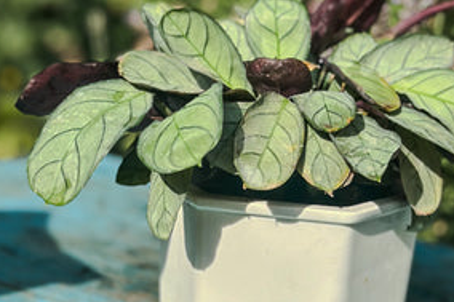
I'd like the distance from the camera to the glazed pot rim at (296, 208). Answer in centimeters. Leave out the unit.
69.9
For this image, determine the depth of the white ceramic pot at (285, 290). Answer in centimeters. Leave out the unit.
71.1
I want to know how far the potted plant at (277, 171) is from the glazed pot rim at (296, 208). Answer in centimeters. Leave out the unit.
3.0
